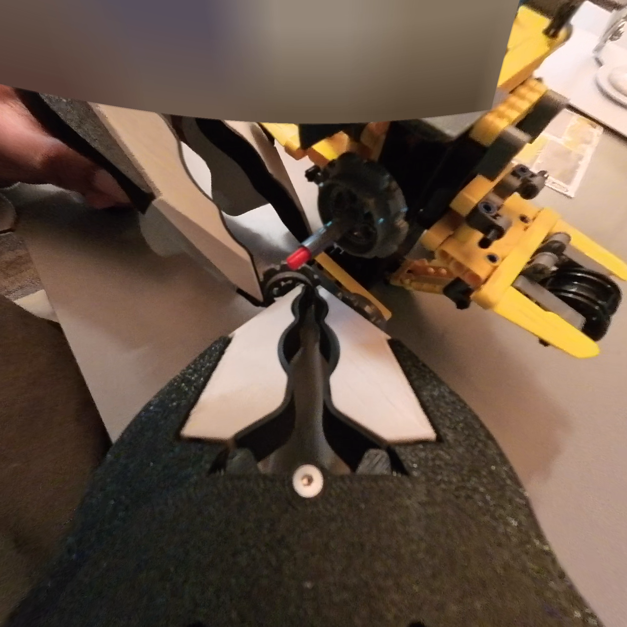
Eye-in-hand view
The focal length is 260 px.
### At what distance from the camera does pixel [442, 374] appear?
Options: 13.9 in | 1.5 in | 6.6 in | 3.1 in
6.6 in

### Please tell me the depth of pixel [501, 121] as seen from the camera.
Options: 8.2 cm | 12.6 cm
8.2 cm

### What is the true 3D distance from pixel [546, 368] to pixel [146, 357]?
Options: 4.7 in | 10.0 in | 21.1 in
10.0 in

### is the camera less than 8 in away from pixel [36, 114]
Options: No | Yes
Yes

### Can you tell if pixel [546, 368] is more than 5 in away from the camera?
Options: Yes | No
Yes

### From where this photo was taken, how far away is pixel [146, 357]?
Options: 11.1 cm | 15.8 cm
15.8 cm

